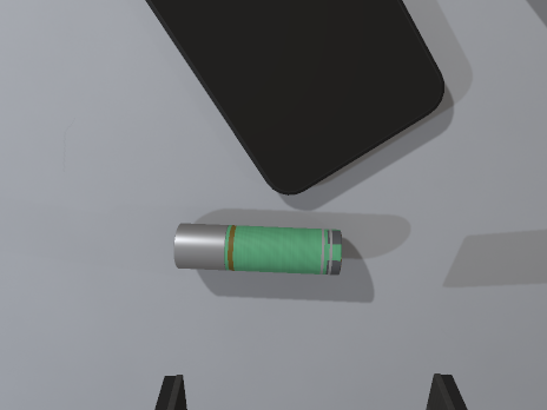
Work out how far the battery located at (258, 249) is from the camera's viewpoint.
16.7 centimetres
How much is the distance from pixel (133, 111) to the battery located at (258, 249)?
7.4 centimetres
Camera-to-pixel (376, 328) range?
19.2 centimetres
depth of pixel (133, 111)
17.5 centimetres
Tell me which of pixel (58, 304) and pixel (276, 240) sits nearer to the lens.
pixel (276, 240)
